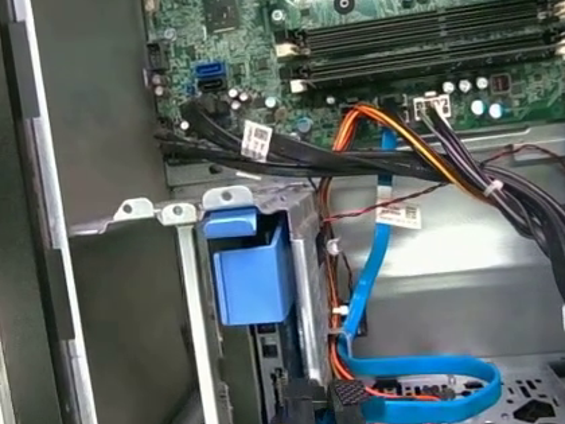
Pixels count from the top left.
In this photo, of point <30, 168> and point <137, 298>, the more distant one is point <137, 298>.
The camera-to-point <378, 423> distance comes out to sixteen centimetres.
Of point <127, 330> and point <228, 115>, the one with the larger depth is point <228, 115>.
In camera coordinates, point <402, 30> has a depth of twenty-nine centimetres.
